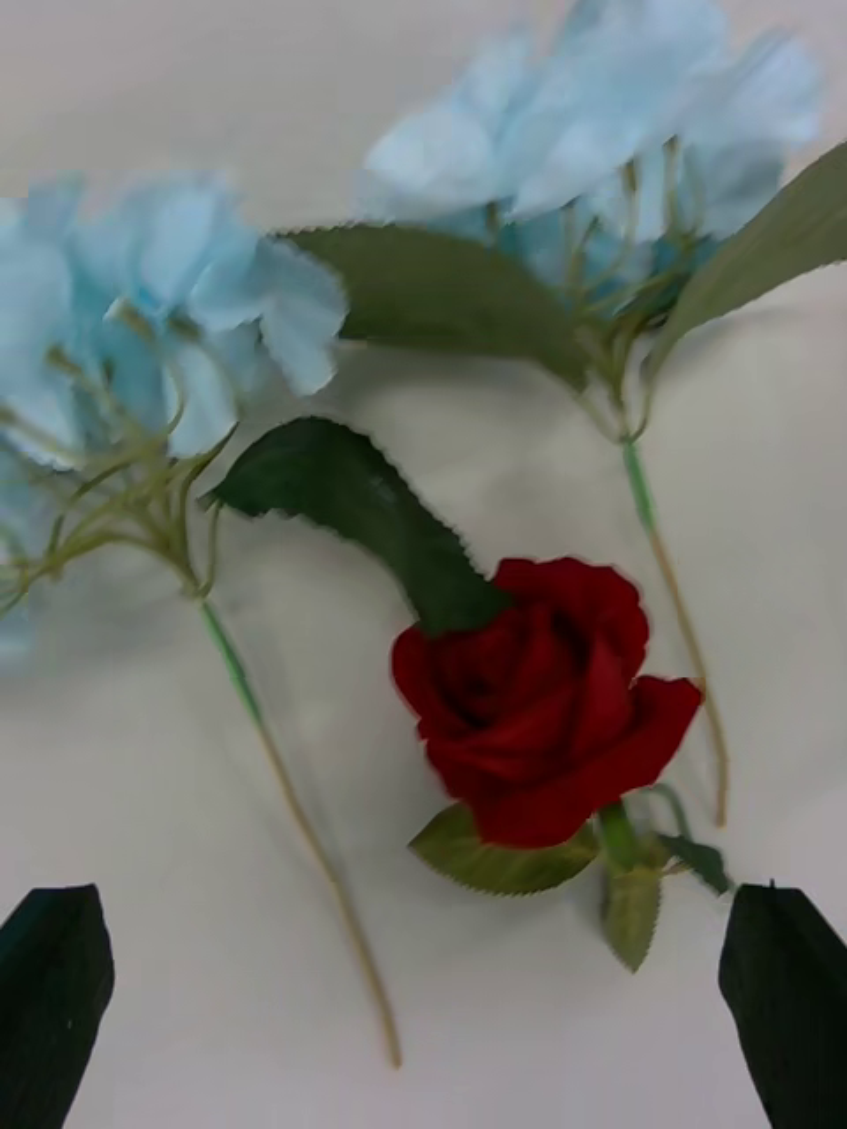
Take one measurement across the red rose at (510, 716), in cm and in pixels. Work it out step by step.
Physical size ≈ 8.4 cm
Opposite edges: (434, 768), (647, 624)
Size in the image = √((647 - 434)² + (768 - 624)²) = 257 px
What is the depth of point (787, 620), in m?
0.29
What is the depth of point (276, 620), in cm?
24.0
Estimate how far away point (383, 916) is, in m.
0.26
